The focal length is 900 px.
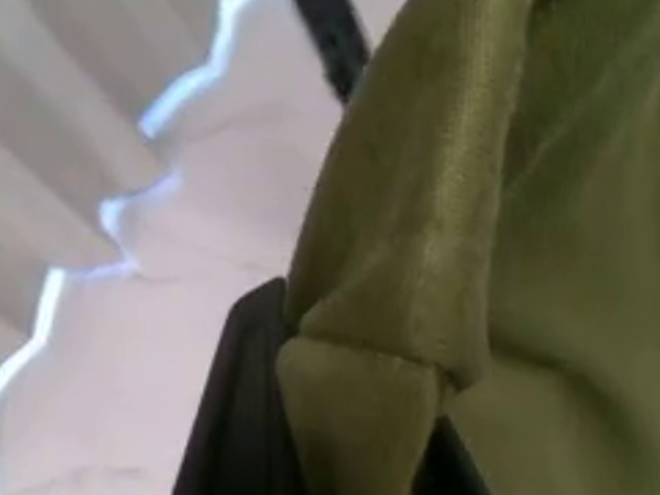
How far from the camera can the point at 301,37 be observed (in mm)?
1556

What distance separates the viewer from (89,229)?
54.31 inches

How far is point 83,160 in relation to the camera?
137.6cm

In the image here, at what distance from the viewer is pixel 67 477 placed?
1280mm

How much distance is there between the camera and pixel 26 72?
1232mm

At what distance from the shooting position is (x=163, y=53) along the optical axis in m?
1.496

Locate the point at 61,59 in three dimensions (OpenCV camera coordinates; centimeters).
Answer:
(-37.7, -26.3, 124.8)

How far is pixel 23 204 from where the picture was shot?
4.249 ft

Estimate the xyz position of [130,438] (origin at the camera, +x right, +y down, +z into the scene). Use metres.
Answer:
(-0.294, 0.282, 1.280)

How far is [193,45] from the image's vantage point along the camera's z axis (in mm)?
1557

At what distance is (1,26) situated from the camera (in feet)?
3.832

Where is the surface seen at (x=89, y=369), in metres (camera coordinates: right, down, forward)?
(-0.377, 0.192, 1.361)
